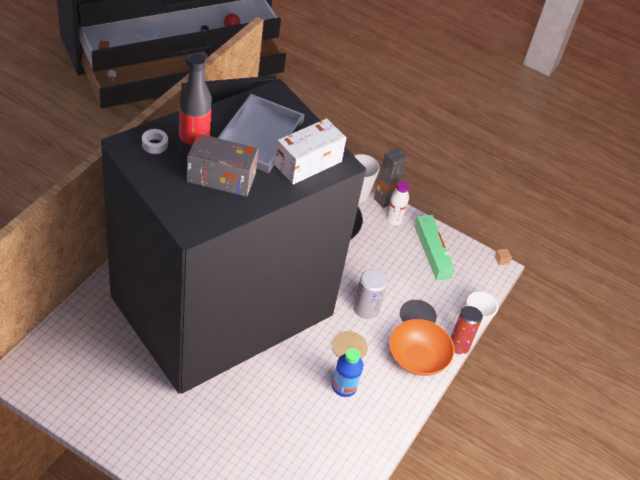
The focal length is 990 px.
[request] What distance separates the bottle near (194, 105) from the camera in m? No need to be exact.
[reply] Approximately 1.9m
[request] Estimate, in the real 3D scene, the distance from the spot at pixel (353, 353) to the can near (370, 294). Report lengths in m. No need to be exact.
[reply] Approximately 0.2m
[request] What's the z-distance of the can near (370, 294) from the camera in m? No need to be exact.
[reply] Approximately 2.3m
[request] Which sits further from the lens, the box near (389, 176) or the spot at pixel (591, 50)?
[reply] The spot at pixel (591, 50)
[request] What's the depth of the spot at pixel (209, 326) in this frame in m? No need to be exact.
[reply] Approximately 2.1m
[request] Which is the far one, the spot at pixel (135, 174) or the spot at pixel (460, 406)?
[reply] The spot at pixel (460, 406)
